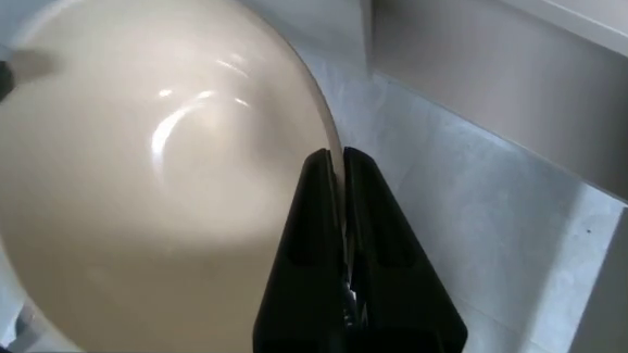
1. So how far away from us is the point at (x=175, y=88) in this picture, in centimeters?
Approx. 16.9 centimeters.
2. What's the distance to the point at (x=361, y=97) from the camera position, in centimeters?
Approx. 62.8 centimeters.
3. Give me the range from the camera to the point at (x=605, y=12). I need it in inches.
Approx. 7.8 inches.
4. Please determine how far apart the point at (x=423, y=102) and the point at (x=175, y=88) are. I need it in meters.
Approx. 0.516 meters.
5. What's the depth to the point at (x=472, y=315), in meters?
Approx. 0.591 meters.
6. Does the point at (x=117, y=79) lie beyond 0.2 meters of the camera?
No.
